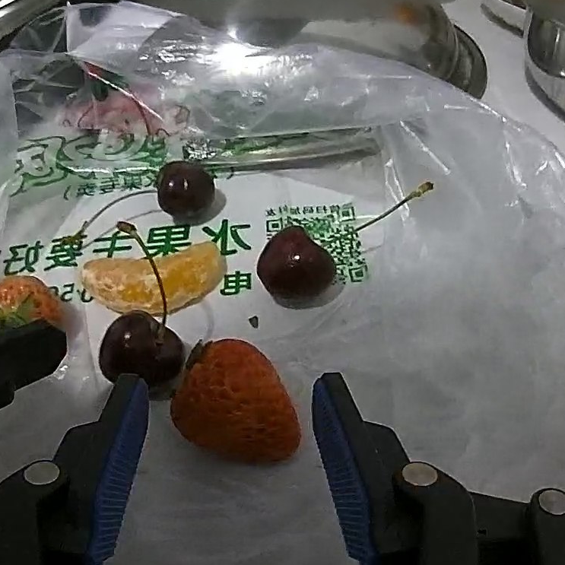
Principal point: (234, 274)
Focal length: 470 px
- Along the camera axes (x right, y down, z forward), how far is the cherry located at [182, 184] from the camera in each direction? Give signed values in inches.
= (-0.8, -1.4, 8.1)
